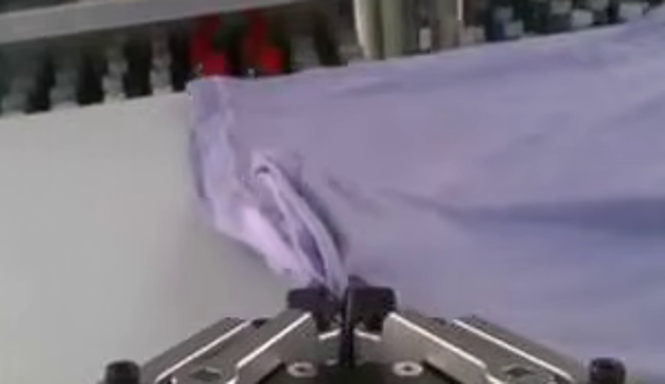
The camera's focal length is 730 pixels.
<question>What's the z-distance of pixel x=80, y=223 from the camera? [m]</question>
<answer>0.356 m.</answer>
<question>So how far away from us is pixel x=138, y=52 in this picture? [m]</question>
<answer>1.177 m.</answer>
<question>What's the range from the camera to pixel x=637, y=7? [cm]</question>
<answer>111.2 cm.</answer>
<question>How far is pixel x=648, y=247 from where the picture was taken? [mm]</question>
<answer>321 mm.</answer>
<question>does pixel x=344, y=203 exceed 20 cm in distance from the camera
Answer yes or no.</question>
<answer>Yes.</answer>
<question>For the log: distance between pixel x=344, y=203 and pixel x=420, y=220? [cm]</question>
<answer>3.7 cm.</answer>
